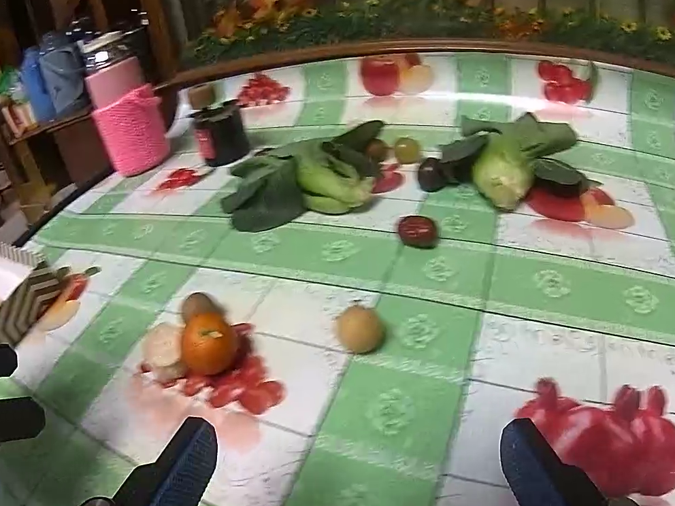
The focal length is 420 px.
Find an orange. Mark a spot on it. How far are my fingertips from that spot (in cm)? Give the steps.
Where the fingertips would meet: at (361, 424), depth ≈ 12.9 cm
Orange: at (208, 343), depth ≈ 19.3 cm
Forward = object depth - fingertip depth = 19.3 - 12.9 = 6.4 cm
Right of the fingertips ≈ -7.3 cm
Down from the fingertips ≈ -2.0 cm
Total distance = √(forward² + right² + down²) = √(6.4² + (-7.3)² + (-2.0)²) = 9.9 cm
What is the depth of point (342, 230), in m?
0.290
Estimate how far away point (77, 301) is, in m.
0.279
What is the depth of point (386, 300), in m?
0.233
